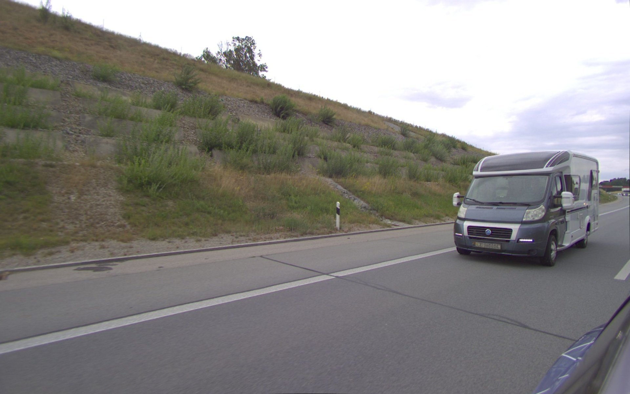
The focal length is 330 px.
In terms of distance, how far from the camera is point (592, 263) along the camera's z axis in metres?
7.21

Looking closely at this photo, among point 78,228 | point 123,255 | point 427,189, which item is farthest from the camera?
point 427,189

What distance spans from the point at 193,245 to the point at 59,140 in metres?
9.58

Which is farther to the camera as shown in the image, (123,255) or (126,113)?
(126,113)

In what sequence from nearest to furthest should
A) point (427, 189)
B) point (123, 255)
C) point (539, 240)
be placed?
point (539, 240), point (123, 255), point (427, 189)

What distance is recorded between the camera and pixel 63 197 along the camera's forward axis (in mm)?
9626

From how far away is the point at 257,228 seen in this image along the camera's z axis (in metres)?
11.4

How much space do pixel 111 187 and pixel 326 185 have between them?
10.3m

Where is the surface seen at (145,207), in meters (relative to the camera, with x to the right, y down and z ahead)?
(-5.38, 0.44, 10.59)

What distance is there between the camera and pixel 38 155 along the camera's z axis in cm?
1220

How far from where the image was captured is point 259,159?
20.1 metres

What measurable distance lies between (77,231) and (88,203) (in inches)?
58.7

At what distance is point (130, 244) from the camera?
8358 millimetres

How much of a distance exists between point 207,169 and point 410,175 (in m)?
17.3

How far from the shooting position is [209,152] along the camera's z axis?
15.6 m

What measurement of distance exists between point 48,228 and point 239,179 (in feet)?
25.2

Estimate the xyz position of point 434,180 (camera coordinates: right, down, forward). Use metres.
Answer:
(10.60, -1.03, 27.83)

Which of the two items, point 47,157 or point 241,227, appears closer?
point 241,227

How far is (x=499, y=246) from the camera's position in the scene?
7326 mm

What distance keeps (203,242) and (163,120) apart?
12.7 meters

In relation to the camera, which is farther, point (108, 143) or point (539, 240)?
point (108, 143)

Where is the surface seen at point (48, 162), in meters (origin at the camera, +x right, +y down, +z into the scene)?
(-8.87, -1.01, 11.03)

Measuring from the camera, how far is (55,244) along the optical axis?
7.68 meters
